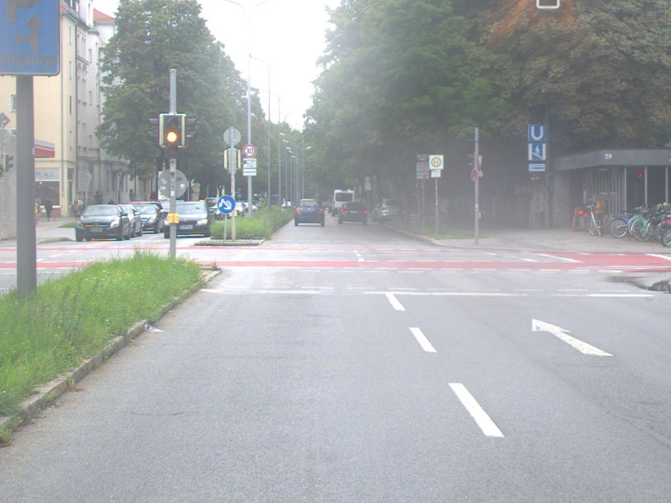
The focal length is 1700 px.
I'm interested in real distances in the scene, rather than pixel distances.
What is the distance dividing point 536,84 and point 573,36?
8.48ft

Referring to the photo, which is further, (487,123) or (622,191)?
(487,123)

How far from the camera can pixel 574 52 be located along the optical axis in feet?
232

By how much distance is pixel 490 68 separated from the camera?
240ft

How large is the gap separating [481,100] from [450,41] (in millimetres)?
2912

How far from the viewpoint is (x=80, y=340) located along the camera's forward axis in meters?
14.4

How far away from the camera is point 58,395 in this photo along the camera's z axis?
12.2m

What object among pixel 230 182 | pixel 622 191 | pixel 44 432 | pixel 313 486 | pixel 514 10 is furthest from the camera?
pixel 514 10

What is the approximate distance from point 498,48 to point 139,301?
2240 inches

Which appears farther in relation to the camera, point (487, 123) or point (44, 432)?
point (487, 123)

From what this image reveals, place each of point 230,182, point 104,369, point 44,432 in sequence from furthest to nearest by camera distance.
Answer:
1. point 230,182
2. point 104,369
3. point 44,432

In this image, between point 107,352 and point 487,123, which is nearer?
point 107,352

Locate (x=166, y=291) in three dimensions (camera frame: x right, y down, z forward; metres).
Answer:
(-2.13, 0.51, 21.43)

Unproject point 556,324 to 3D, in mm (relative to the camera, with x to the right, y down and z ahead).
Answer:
(2726, 894, 20982)

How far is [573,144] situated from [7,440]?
65.1m

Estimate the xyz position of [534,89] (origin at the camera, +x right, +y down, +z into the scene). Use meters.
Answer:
(8.49, -6.87, 72.55)

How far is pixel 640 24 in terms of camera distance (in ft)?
231

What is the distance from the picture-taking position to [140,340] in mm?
16806

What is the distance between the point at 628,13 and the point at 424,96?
360 inches

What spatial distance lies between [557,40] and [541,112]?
3.41m

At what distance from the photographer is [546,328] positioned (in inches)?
799

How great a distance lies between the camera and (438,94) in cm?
7066

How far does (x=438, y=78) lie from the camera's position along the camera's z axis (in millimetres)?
71923
